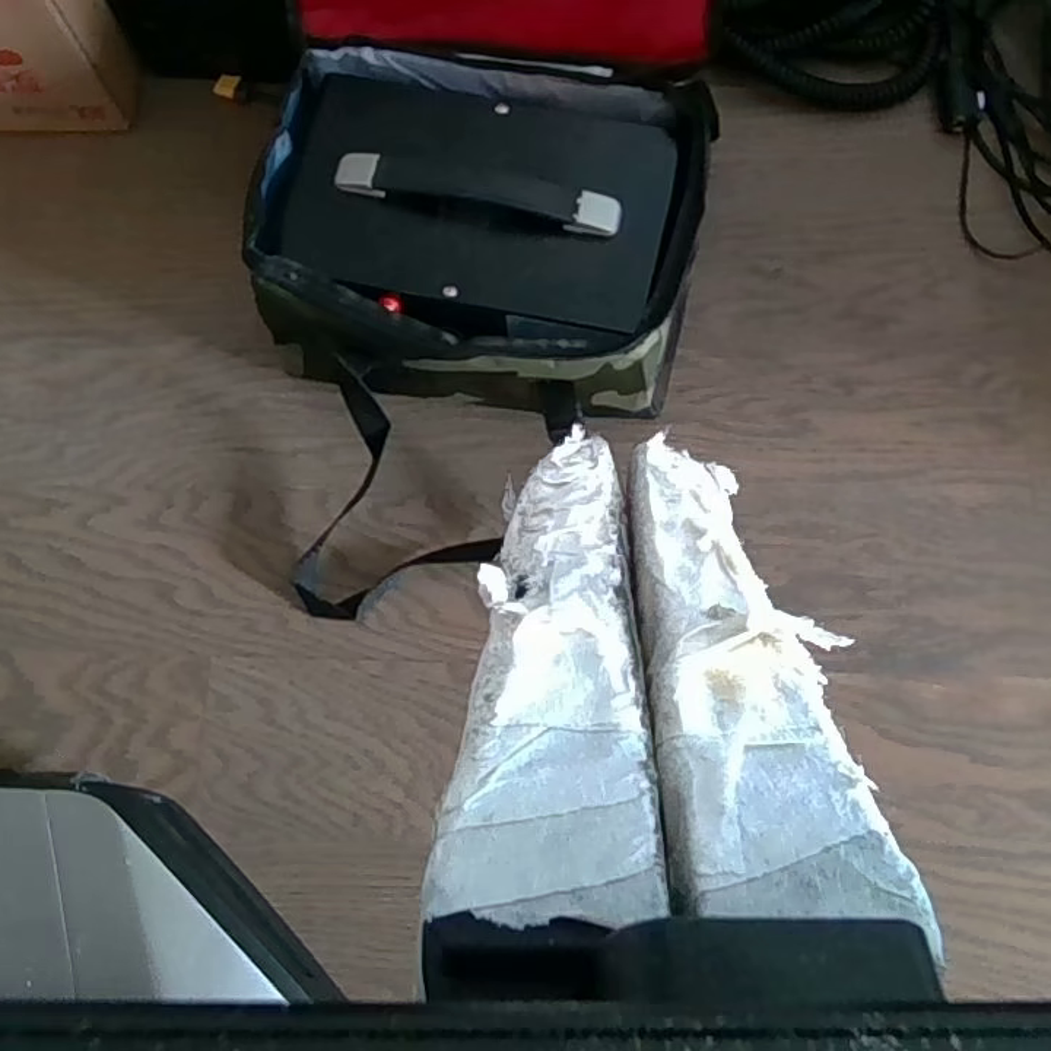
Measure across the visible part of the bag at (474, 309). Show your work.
True size ~ 28.7 cm
Edges: (259, 309), (683, 309)
Size in the image = 683 - 259 = 424 px
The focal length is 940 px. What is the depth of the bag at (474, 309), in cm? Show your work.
Distance = focal length * true size / size in the image = 940 * 28.7 / 424 = 63.6 cm
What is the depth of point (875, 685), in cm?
68.4
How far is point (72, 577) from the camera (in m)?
0.722
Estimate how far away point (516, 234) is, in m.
0.634
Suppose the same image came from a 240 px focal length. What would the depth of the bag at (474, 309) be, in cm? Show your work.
Distance = focal length * true size / size in the image = 240 * 28.7 / 424 = 16.2 cm
